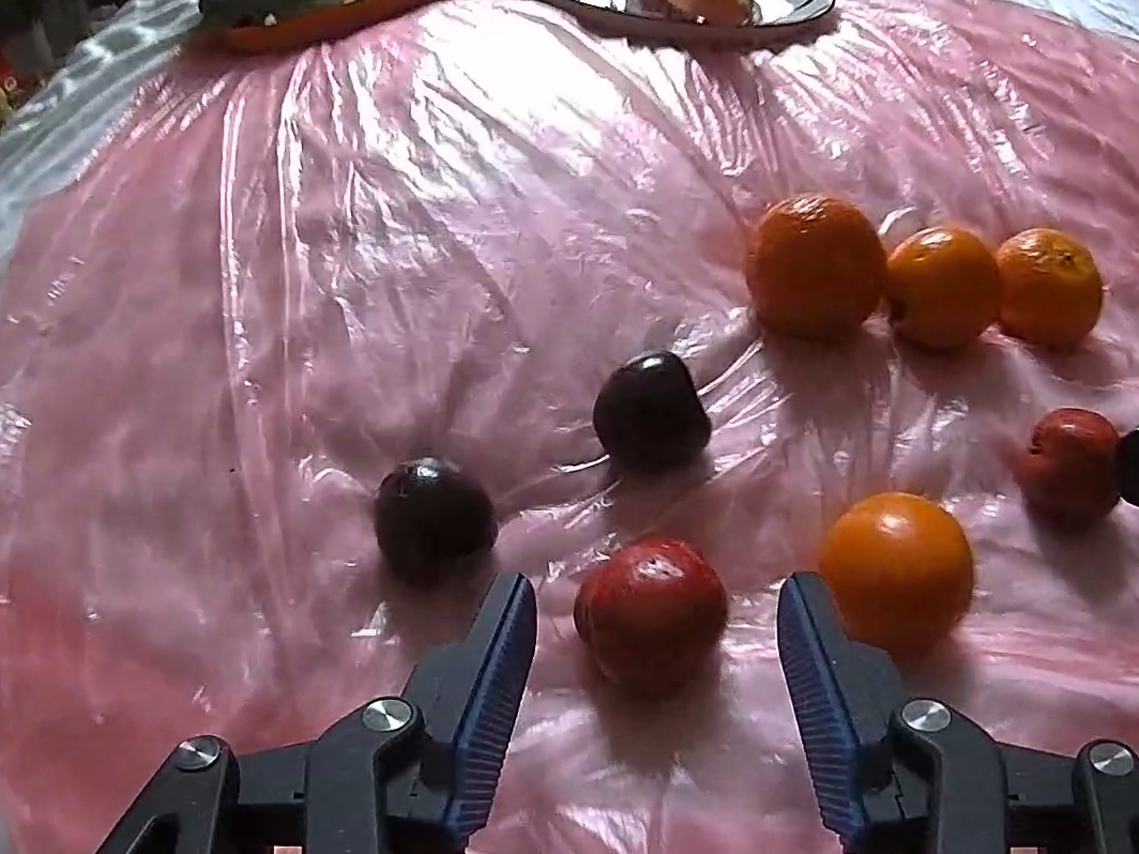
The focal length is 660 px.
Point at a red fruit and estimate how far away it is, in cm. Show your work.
Location: (649, 614)
Opposite edges: (593, 665), (712, 568)
Size in pixels = √((712 − 593)² + (665 − 568)²) = 154 px
Physical size ≈ 3.2 cm
Distance = focal length × physical size ÷ size in pixels = 660 × 3.2 ÷ 154 = 13.7 cm
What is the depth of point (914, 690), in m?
0.132
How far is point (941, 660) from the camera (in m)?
0.137
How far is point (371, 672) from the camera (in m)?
0.124
